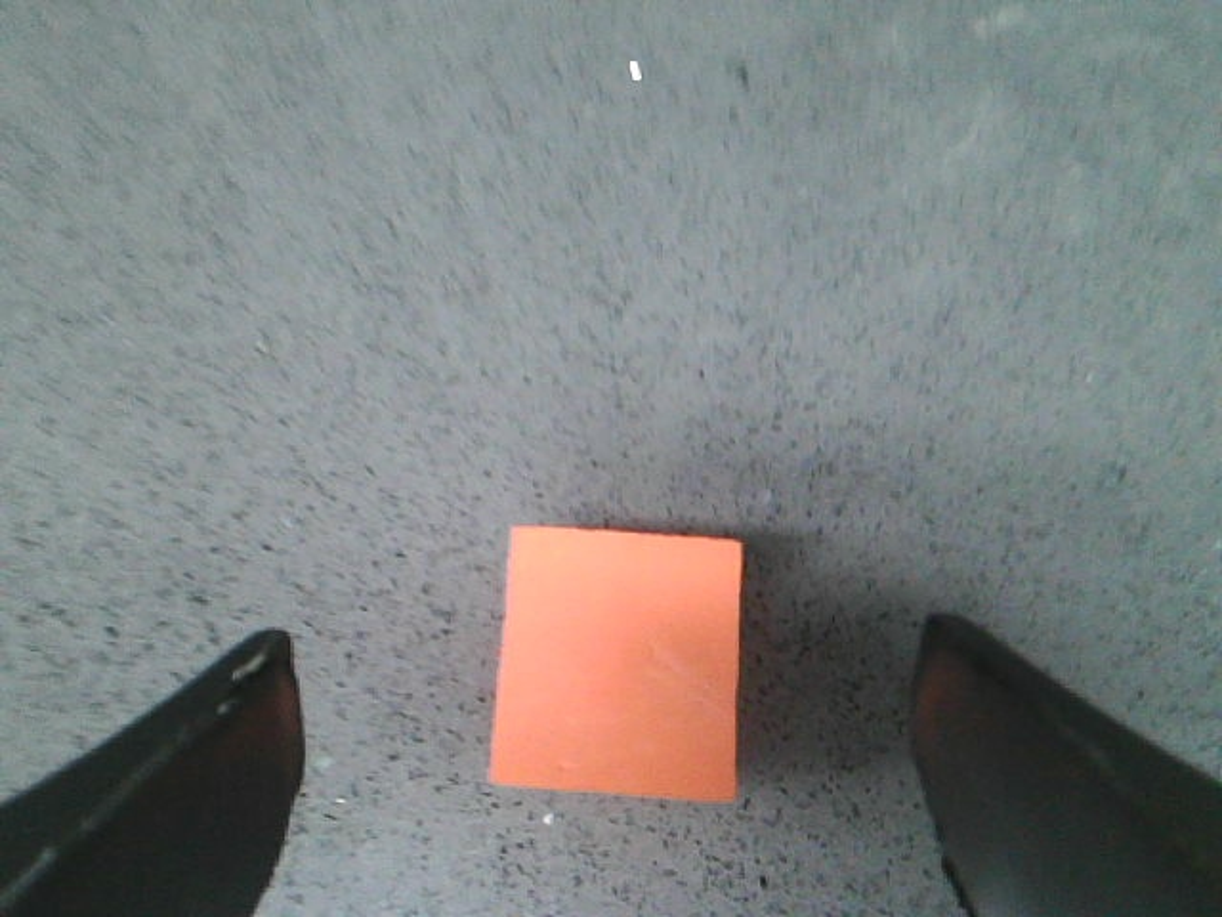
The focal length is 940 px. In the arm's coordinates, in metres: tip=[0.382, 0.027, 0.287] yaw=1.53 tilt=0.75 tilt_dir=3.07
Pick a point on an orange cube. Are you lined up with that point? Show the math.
Orange cube: at (617, 686)
Going straight down, the gripper lands at: (614, 760)
Error right in the image ≈ 0.001 m
Error up in the image ≈ 0.017 m
Image right, in the arm's axes = (cos(yaw), sin(yaw)) = (cos(1.53), sin(1.53)) = (0.041, 0.999)
Image up, in the arm's axes = (-sin(yaw), cos(yaw)) = (-0.999, 0.041)
Move = error right × image right + error up × image up = 0.001 × (0.041, 0.999) + 0.017 × (-0.999, 0.041) = (-0.017, 0.002) m
New position = tip + move = (0.382, 0.027) + (-0.017, 0.002) = (0.365, 0.029) m
Distance to move = √((-0.017)² + 0.002²) = 0.017 m
Lined up (within 0.02 m)? 0.017 < 0.02, so yes
